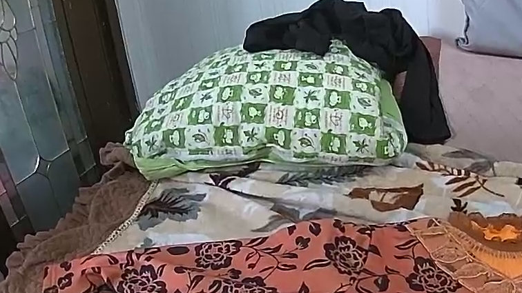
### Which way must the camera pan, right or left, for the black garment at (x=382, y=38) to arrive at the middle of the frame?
right

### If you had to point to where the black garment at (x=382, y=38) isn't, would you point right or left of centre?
left

